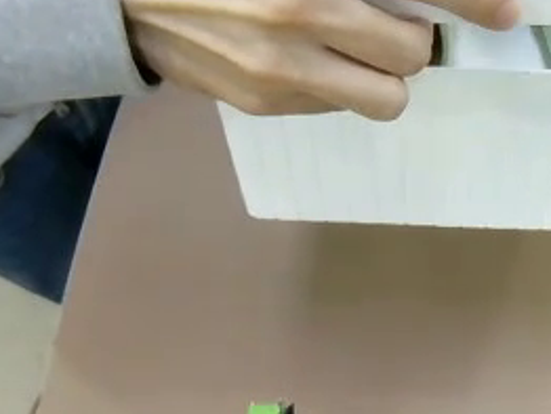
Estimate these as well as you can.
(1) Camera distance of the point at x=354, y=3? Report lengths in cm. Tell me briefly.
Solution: It's 25.9 centimetres away.
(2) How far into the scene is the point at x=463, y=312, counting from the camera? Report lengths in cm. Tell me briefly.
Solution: About 50.9 centimetres.
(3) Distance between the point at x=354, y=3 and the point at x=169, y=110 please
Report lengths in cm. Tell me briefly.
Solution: They're about 42.5 centimetres apart.
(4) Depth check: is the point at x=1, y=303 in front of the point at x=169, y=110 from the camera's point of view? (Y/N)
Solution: N.
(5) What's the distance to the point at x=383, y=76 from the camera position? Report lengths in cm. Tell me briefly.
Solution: Maybe 27.6 centimetres.
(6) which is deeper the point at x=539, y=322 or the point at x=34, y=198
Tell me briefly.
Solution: Looks like the point at x=34, y=198.
